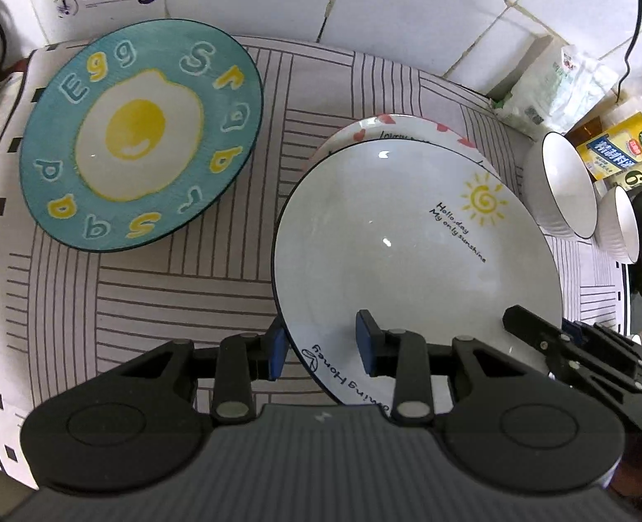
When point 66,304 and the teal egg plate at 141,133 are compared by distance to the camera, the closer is point 66,304.
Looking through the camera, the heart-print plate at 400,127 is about 20.6cm away.
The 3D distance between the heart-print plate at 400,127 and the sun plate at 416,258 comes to 9.5cm.
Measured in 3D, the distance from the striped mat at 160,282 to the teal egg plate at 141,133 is 11.8cm.
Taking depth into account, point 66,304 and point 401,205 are 25.6cm apart.
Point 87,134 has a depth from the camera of 18.7cm.
